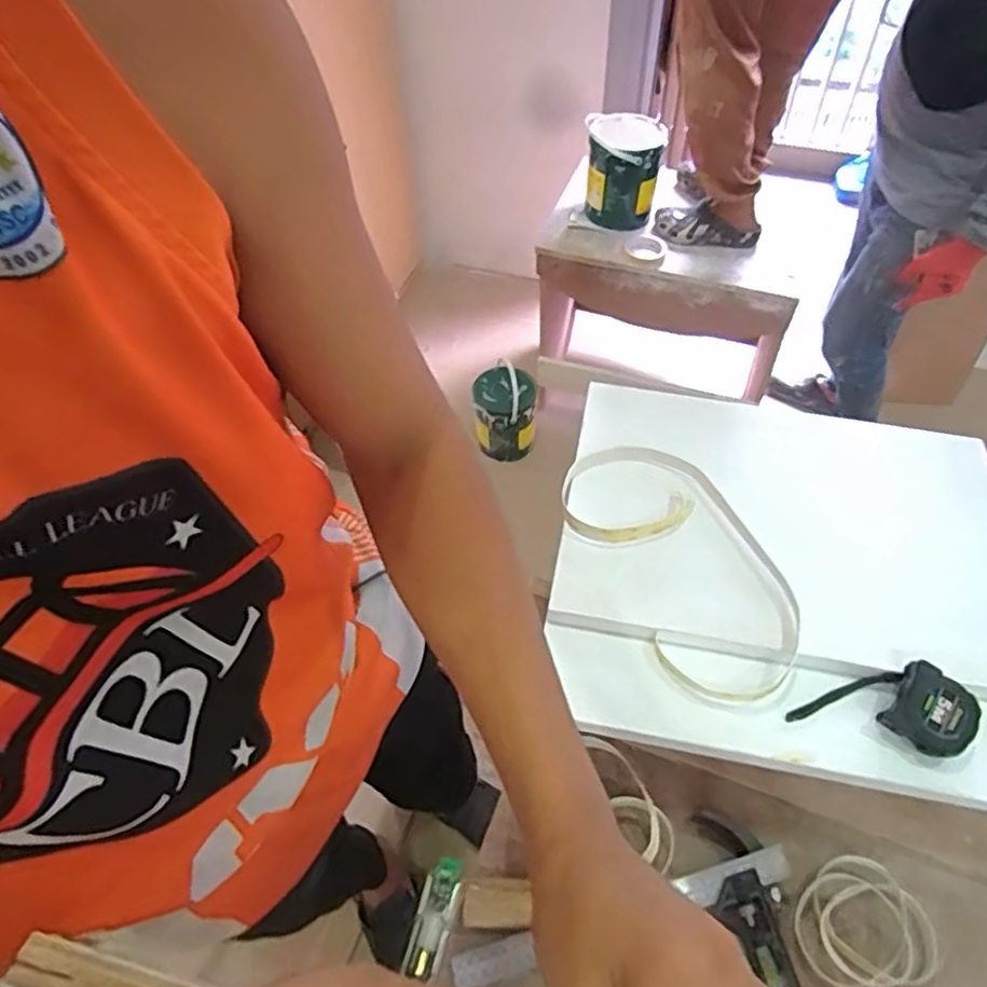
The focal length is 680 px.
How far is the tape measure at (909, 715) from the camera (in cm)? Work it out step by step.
Edge pixels: (788, 711), (963, 753)
Physical size: about 16.3 cm
Size in pixels = sqrt((963 - 788)^2 + (753 - 711)^2) = 180 px
Depth = focal length * physical size / size in pixels = 680 * 16.3 / 180 = 61.6 cm
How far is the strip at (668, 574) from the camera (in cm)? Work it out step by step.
Edge pixels: (681, 459), (681, 689)
Physical size: about 24.4 cm
Size in pixels = 689 - 459 = 230 px
Depth = focal length * physical size / size in pixels = 680 * 24.4 / 230 = 72.1 cm
